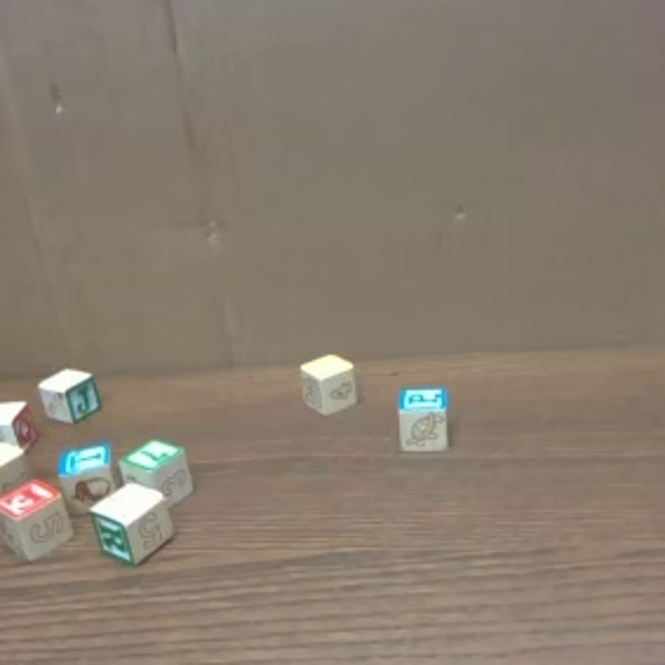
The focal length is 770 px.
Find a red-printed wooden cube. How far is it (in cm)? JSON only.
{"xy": [34, 511], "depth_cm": 42.6}
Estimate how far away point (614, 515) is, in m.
0.406
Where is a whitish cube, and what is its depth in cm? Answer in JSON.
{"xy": [153, 466], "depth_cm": 45.1}
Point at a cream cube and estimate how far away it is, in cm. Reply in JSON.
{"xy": [132, 520], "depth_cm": 40.7}
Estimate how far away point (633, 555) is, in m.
0.376
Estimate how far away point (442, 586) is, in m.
0.372
